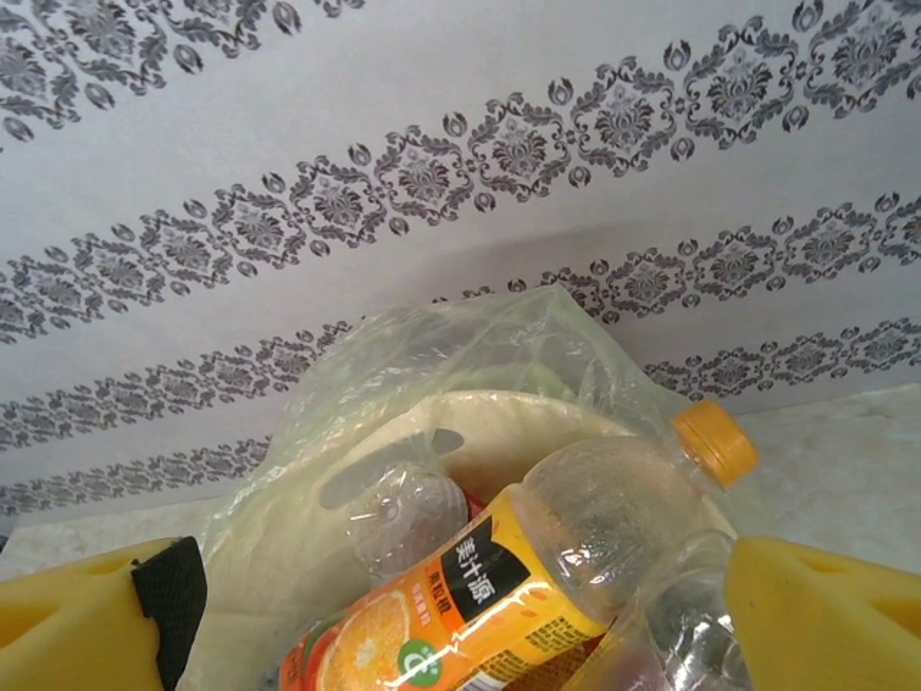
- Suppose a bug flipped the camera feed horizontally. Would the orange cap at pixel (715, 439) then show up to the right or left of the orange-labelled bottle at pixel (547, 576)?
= left
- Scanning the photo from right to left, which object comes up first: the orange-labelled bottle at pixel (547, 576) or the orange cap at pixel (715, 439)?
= the orange cap
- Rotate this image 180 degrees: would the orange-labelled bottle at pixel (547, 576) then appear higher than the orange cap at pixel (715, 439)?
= yes
